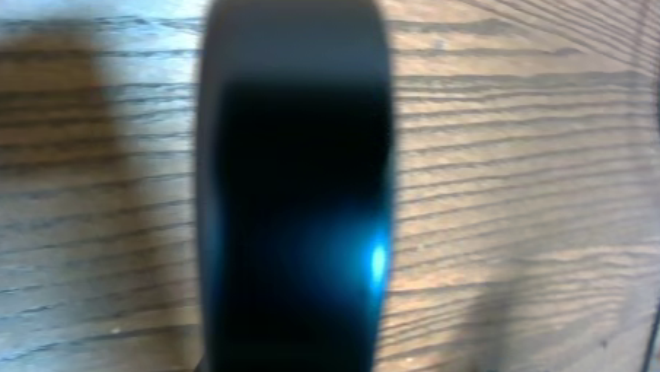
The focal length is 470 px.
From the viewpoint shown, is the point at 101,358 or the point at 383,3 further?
the point at 383,3

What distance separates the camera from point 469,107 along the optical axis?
0.224m

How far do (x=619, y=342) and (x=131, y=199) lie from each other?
1.391ft

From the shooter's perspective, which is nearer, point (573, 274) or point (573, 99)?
point (573, 99)

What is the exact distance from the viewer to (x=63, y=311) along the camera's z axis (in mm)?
124

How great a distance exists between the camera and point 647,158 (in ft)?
1.235

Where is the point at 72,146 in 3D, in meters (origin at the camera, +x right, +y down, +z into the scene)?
(-0.068, -0.010, 0.118)

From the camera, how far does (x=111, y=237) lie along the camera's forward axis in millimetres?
129

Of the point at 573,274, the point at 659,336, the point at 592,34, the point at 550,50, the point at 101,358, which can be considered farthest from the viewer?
the point at 659,336

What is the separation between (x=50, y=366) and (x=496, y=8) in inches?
8.85

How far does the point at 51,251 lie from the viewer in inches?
4.70

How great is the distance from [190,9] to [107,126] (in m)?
0.041

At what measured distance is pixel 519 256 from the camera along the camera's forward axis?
280 millimetres

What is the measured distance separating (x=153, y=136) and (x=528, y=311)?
255mm

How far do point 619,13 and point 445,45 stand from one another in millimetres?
166

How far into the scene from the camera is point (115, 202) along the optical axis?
128mm

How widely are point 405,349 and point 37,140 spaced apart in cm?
18.2

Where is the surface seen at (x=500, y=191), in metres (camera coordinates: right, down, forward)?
(0.087, 0.003, 0.255)

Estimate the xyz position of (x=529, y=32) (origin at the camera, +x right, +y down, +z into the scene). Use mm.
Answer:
(98, -76, 244)

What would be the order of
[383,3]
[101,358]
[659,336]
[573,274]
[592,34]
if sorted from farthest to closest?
1. [659,336]
2. [573,274]
3. [592,34]
4. [383,3]
5. [101,358]

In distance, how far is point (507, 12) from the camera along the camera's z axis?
229mm

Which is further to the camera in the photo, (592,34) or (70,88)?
(592,34)

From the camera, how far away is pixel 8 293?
11.4 centimetres
